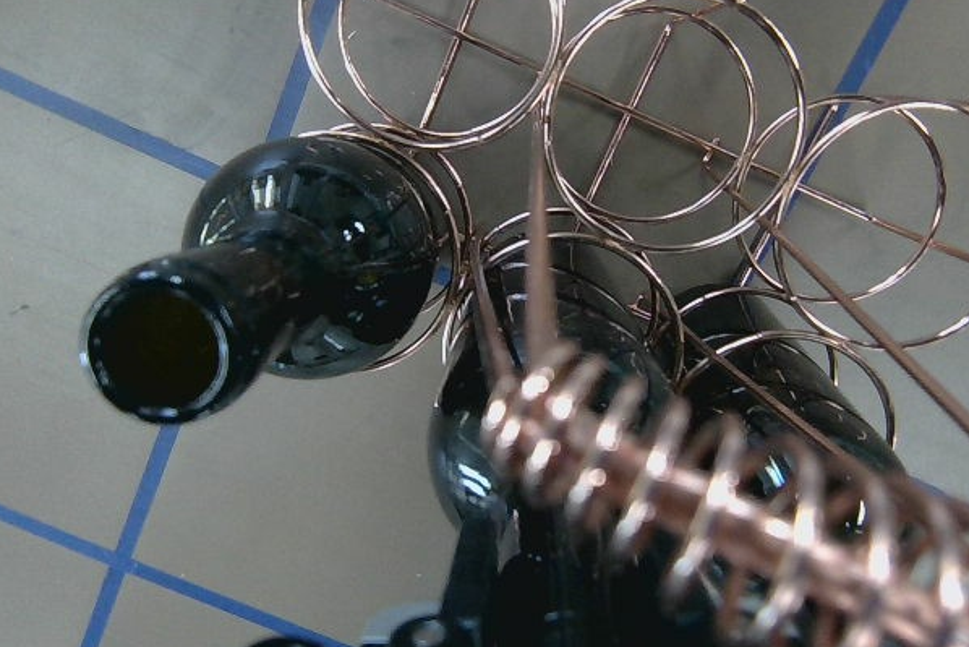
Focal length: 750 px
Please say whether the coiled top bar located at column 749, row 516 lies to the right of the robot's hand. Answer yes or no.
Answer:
yes
